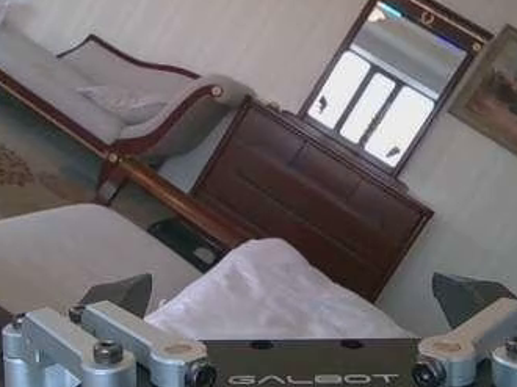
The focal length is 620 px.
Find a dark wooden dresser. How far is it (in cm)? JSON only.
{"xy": [278, 176], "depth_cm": 322.7}
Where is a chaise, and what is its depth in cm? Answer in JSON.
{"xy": [155, 112], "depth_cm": 316.0}
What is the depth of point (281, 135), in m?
3.223
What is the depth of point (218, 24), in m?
3.718
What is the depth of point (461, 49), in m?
3.461
